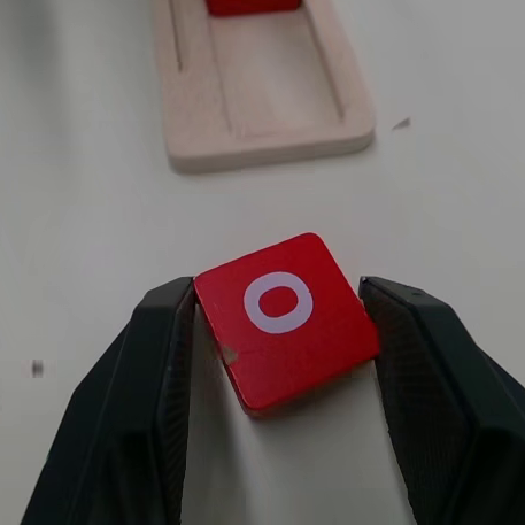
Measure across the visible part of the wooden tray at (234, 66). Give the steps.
Actual size ≈ 6.2 cm
Opposite edges: (159, 75), (354, 54)
Apparent size = √((354 - 159)² + (75 - 54)²) = 196 px
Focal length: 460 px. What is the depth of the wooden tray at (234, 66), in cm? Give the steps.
Depth = focal length · actual size / apparent size = 460 · 6.2 / 196 = 14.6 cm
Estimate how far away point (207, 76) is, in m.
0.140
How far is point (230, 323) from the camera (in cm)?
9.5
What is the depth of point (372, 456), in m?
0.095
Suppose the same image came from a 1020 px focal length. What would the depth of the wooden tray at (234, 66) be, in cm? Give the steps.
Depth = focal length · actual size / apparent size = 1020 · 6.2 / 196 = 32.3 cm
